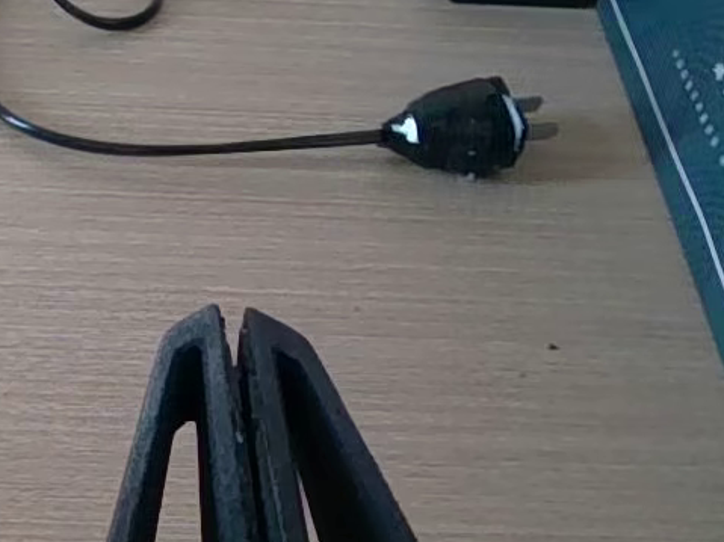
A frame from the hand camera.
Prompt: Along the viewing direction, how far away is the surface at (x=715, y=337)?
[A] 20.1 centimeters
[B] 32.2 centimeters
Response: B

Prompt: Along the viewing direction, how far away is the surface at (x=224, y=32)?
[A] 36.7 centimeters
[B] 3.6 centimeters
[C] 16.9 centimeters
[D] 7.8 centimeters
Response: A

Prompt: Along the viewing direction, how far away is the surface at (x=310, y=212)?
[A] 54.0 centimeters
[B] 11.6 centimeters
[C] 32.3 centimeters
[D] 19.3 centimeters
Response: C

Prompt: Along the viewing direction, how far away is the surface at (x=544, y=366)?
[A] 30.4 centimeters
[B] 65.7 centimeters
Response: A

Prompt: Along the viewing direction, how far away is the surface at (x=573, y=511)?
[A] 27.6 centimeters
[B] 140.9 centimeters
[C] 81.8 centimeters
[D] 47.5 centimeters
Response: A

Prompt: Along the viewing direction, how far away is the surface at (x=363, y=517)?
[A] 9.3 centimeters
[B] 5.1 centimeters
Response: A

